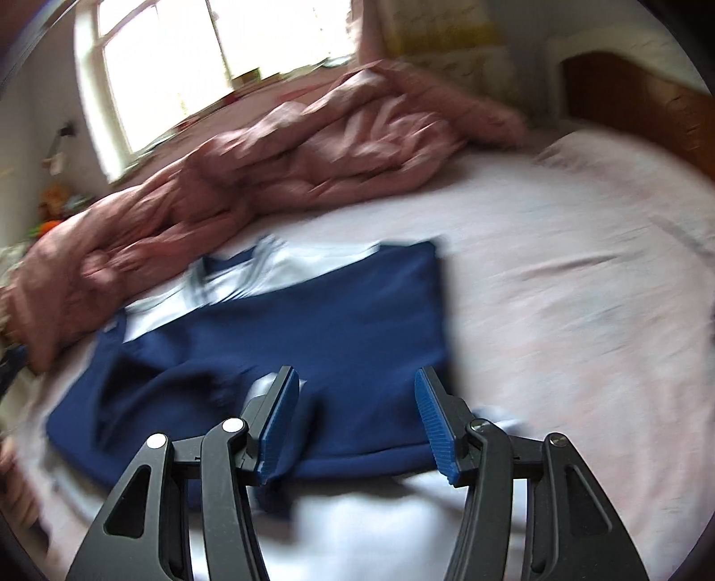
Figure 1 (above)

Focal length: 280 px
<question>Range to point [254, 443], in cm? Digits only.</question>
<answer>6.9</answer>
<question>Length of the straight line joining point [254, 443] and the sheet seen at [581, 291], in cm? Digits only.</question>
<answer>29.6</answer>
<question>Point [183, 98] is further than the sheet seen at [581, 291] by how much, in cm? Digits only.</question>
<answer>64.1</answer>
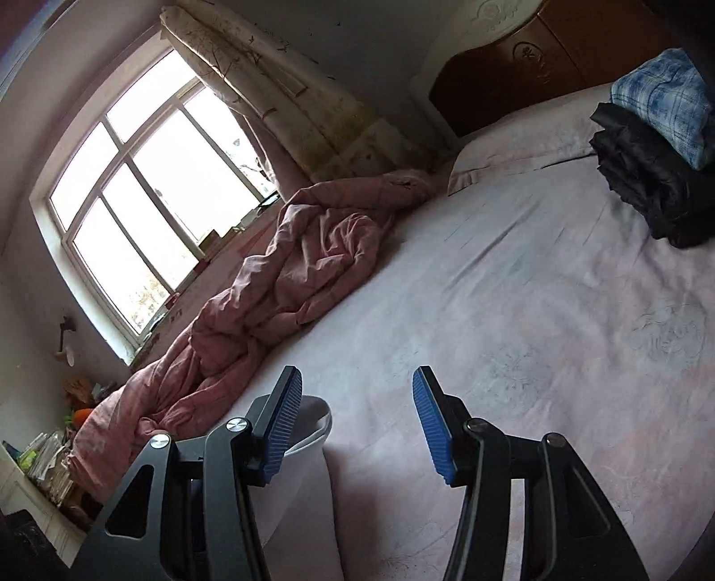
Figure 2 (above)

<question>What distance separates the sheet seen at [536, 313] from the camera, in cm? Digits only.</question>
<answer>22.4</answer>
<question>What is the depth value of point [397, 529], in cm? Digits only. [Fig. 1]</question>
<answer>11.5</answer>
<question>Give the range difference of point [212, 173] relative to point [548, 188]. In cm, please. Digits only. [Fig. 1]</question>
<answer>9.2</answer>
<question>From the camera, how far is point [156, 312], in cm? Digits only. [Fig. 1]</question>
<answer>37.4</answer>
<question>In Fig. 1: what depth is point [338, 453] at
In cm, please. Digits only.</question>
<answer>14.9</answer>
